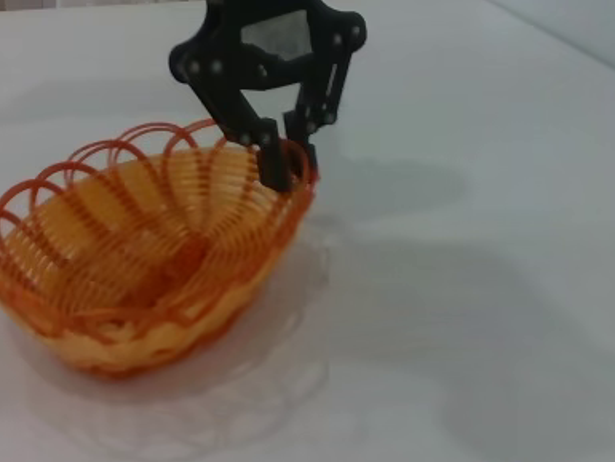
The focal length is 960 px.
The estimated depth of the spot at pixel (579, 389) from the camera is 15.7 inches.
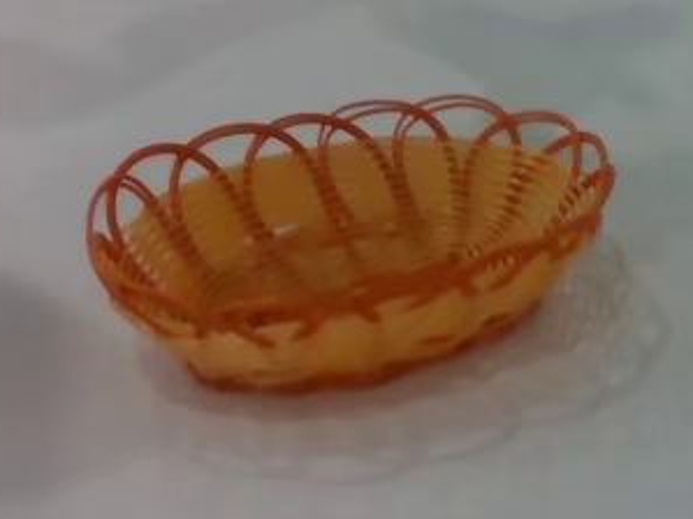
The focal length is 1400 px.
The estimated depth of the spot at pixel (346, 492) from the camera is 15.6 inches.
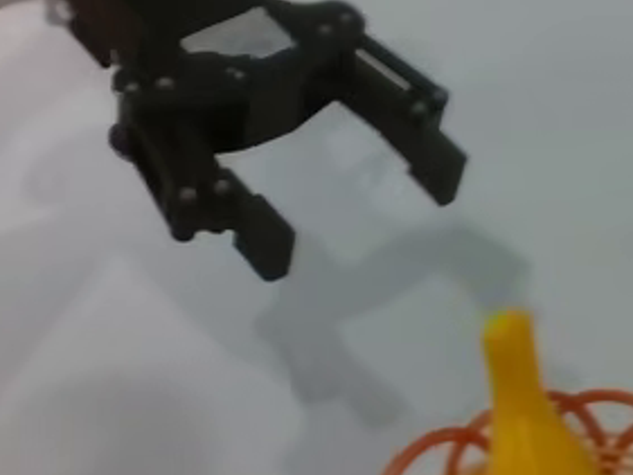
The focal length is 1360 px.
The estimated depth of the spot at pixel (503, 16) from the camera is 27.3 inches.
